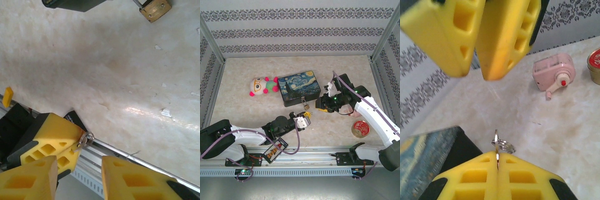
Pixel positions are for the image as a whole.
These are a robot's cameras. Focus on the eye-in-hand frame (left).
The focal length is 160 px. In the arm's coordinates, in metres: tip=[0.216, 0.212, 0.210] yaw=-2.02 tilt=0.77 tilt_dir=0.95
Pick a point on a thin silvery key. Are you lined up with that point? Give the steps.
Thin silvery key: at (84, 140)
Going straight down, the gripper lands at: (176, 93)
Offset right in the picture: about -0.028 m
Offset up in the picture: about -0.013 m
Picture right, in the arm's axes = (cos(yaw), sin(yaw)) = (cos(-2.02), sin(-2.02)) = (-0.434, -0.901)
Picture up, in the arm's axes = (-sin(yaw), cos(yaw)) = (0.901, -0.434)
Move = offset right * picture right + offset up * picture up = -0.028 * (-0.434, -0.901) + (-0.013) * (0.901, -0.434) = (0.000, 0.031) m
Goal = tip + move = (0.216, 0.212) + (0.000, 0.031) = (0.216, 0.243) m
Length of the move = sqrt(0.000^2 + 0.031^2) = 0.031 m
Lined up (within 0.02 m)? 0.031 >= 0.02, so no
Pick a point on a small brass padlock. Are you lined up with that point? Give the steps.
Small brass padlock: at (155, 8)
Going straight down, the gripper lands at: (176, 93)
Offset right in the picture: about -0.037 m
Offset up in the picture: about 0.109 m
Picture right, in the arm's axes = (cos(yaw), sin(yaw)) = (cos(-2.02), sin(-2.02)) = (-0.434, -0.901)
Picture up, in the arm's axes = (-sin(yaw), cos(yaw)) = (0.901, -0.434)
Move = offset right * picture right + offset up * picture up = -0.037 * (-0.434, -0.901) + 0.109 * (0.901, -0.434) = (0.114, -0.014) m
Goal = tip + move = (0.216, 0.212) + (0.114, -0.014) = (0.330, 0.198) m
Length of the move = sqrt(0.114^2 + (-0.014)^2) = 0.115 m
Lined up (within 0.02 m)? 0.115 >= 0.02, so no
